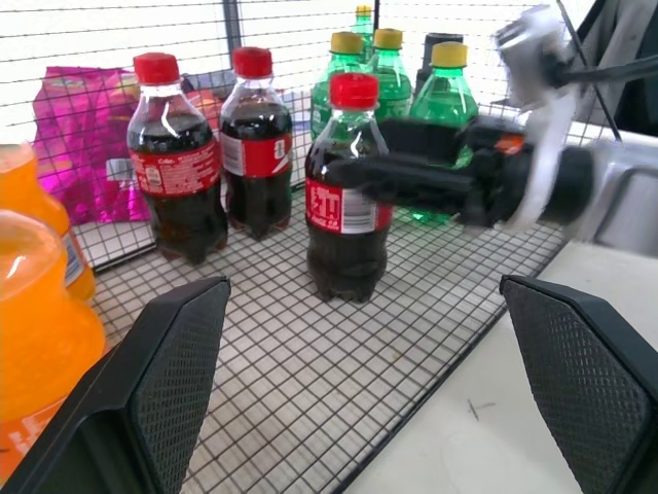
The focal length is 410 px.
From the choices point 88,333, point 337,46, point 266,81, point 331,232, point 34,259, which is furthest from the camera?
point 337,46

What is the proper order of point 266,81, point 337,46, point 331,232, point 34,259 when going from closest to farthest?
1. point 34,259
2. point 331,232
3. point 266,81
4. point 337,46

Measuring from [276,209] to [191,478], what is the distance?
0.215 metres

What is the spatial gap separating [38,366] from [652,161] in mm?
288

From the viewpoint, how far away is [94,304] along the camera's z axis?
11.62 inches

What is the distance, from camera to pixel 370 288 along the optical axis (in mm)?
291

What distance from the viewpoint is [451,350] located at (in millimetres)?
266

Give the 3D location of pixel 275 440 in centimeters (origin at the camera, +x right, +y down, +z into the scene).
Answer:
(-2.8, 10.2, 21.5)

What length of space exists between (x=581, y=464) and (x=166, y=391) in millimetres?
74

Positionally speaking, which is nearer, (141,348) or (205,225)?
(141,348)

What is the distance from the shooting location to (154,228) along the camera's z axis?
1.019 feet

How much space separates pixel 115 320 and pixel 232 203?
0.128 meters

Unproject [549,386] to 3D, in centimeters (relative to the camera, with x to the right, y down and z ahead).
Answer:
(4.5, 2.8, 8.2)

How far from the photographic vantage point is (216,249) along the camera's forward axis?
0.343m

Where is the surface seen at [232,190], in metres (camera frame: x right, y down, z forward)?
(-0.079, -0.048, 0.338)

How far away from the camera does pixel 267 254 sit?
0.348 meters

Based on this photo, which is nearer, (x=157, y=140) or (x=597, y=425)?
(x=597, y=425)

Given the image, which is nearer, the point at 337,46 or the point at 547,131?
the point at 547,131

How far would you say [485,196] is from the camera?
21.0 cm

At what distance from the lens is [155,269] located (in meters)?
0.330

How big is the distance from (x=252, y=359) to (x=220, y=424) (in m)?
0.046

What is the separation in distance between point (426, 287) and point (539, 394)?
23.4cm

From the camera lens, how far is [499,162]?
0.209 metres
